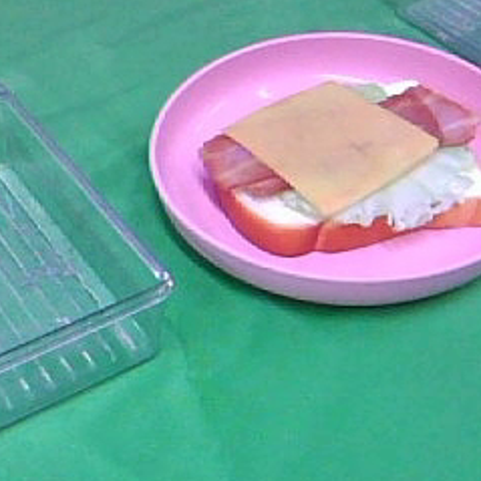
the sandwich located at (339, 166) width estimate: 139 mm
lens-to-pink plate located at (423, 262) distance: 503 mm
